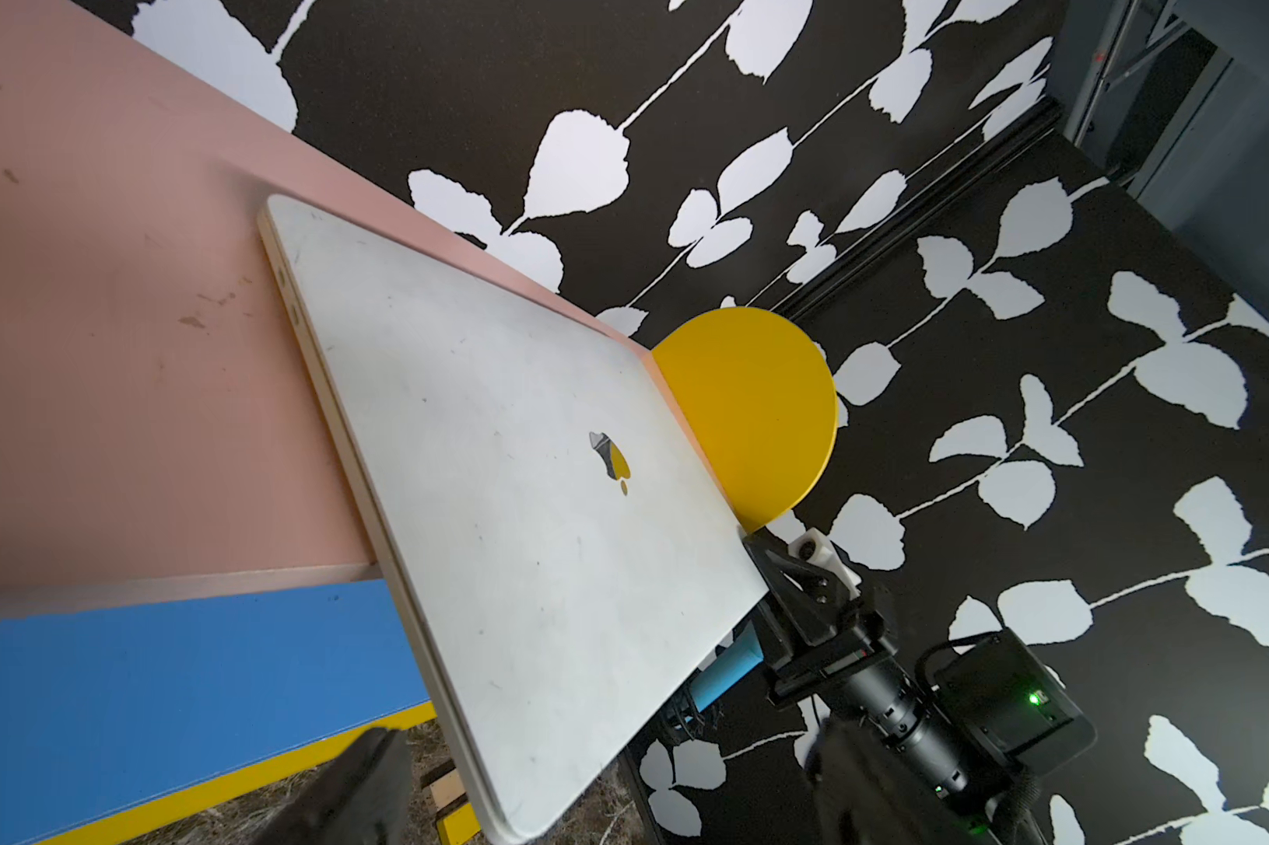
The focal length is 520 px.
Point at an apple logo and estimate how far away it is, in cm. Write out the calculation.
Position in the image: (616, 464)
Edge pixels: (596, 432), (626, 485)
Apparent span = sqrt((626 - 596)**2 + (485 - 432)**2) = 61 px
Real span ~ 3.3 cm
Distance from the camera = focal length * real span / apparent span = 520 * 3.3 / 61 = 28.1 cm
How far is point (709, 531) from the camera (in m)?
0.347
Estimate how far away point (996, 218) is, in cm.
70.7
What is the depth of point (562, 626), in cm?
18.1
